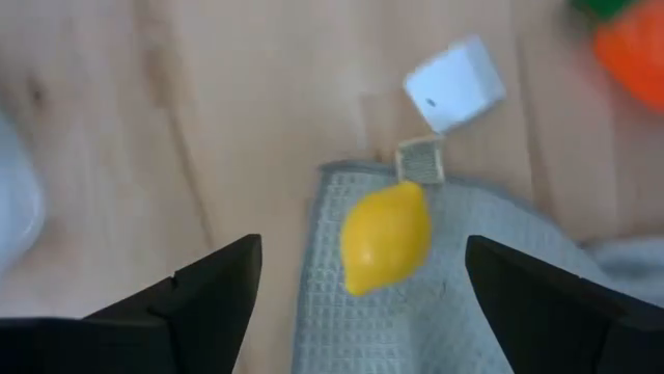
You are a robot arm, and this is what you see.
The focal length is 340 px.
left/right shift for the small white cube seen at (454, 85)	6.6 centimeters to the right
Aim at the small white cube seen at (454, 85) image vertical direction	up
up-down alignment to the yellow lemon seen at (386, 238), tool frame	3.0 centimeters down
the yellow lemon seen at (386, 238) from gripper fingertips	7.3 centimeters
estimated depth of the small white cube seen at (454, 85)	21.5 centimeters
